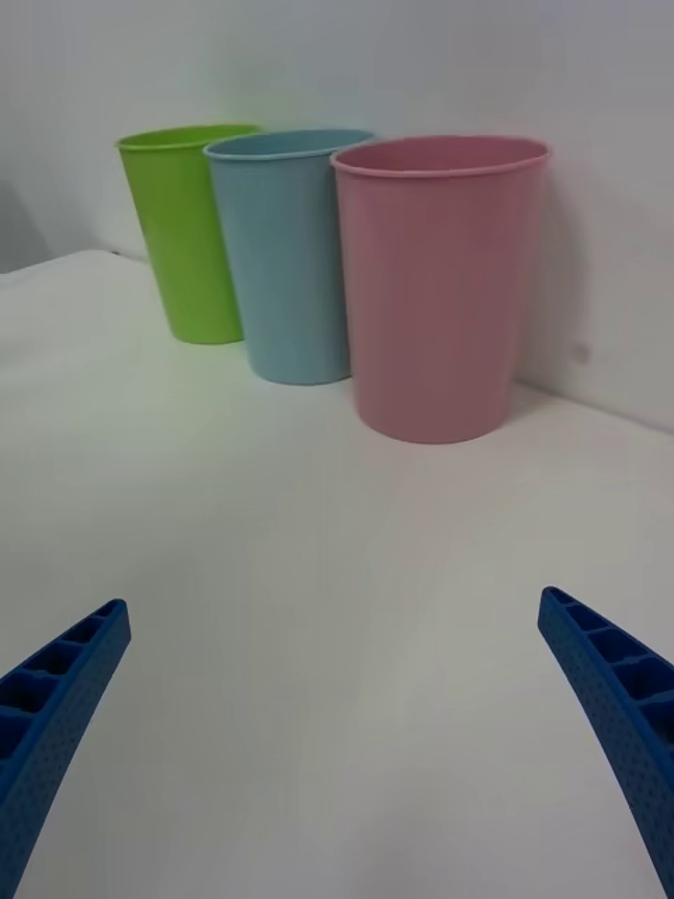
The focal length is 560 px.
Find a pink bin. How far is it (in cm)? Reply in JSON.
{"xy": [435, 260], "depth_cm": 38.2}
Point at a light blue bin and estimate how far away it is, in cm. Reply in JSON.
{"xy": [277, 211], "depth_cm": 46.5}
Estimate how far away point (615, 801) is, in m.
0.26
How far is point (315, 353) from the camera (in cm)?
54.8
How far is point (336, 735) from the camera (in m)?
0.29
